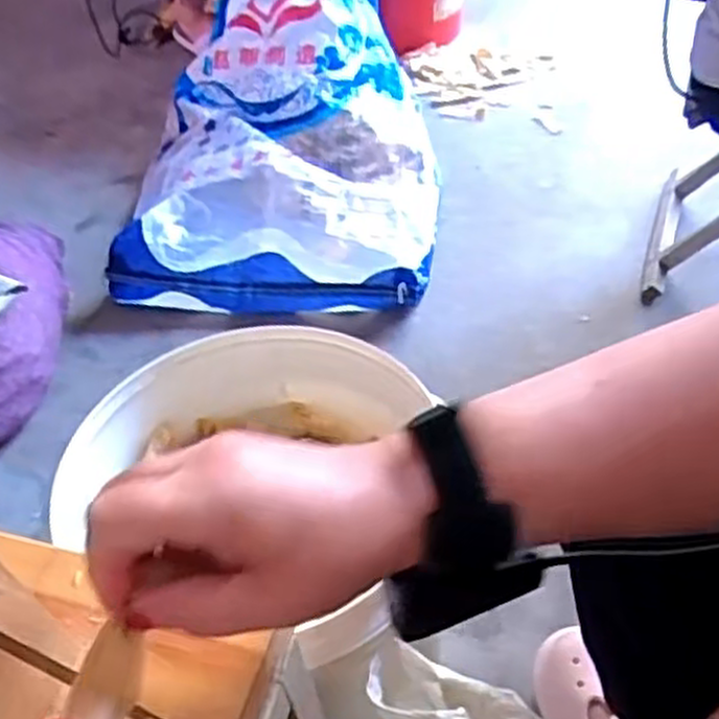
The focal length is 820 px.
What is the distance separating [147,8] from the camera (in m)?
1.927

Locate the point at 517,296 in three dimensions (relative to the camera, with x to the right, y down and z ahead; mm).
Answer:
(237, -92, 1215)

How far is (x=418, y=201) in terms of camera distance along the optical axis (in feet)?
4.427

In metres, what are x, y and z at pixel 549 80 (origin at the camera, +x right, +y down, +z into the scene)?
(0.388, -0.562, 1.687)

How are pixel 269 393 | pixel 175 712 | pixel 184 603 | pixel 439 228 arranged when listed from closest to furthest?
pixel 184 603 < pixel 175 712 < pixel 269 393 < pixel 439 228

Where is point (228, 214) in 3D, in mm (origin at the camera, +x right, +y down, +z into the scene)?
(-192, -212, 1255)

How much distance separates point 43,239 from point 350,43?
0.601m

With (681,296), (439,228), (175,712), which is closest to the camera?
(175,712)

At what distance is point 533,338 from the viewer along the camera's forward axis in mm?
1149

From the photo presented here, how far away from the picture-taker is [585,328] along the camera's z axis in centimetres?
115.6

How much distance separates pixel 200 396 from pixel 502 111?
1087 mm

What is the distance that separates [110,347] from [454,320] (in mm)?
505

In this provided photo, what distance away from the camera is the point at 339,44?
142.8 cm

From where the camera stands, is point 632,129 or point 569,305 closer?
point 569,305

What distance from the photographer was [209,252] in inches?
49.16

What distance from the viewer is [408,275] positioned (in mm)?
1202

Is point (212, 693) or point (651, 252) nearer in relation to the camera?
point (212, 693)

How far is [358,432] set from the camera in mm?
732

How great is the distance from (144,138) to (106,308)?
0.471 m

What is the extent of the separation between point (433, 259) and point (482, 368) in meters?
0.227

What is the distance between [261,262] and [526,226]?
0.436 meters

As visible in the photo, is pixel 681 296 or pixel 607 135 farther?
pixel 607 135

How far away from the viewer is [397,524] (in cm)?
30.6
